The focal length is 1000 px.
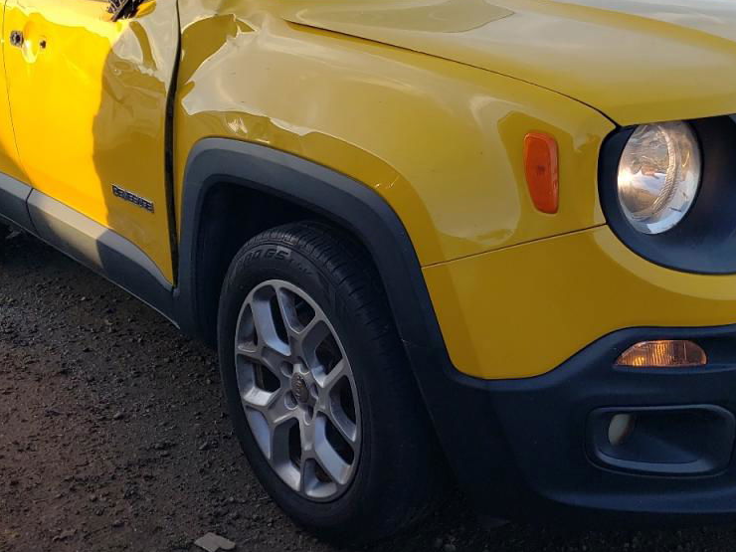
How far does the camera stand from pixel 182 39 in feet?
8.79

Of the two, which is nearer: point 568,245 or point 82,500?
point 568,245

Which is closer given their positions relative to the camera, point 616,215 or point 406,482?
point 616,215

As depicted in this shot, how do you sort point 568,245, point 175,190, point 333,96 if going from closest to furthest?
point 568,245 < point 333,96 < point 175,190

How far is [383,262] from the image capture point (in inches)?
82.9

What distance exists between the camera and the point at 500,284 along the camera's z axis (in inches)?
76.7

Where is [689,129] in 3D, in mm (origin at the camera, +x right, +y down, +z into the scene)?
(655, -297, 2002)

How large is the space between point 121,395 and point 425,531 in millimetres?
1291

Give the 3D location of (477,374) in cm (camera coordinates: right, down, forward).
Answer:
(22, 20, 202)

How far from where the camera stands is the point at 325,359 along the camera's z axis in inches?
98.6

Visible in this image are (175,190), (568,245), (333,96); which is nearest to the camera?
(568,245)

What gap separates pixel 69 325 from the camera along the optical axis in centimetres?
405

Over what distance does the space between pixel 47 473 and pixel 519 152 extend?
1814 mm

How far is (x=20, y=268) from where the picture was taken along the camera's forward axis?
15.4 ft

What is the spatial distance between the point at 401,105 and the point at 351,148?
0.48 feet

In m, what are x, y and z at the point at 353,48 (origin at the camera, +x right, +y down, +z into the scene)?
(-0.03, -0.52, 2.26)

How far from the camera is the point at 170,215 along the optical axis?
2.82 metres

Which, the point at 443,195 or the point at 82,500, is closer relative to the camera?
the point at 443,195

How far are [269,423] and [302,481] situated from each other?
0.19 metres

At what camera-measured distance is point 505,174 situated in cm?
193

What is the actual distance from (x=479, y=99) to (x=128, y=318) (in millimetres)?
2482

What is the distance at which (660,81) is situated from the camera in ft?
6.46

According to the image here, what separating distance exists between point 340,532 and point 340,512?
2.5 inches
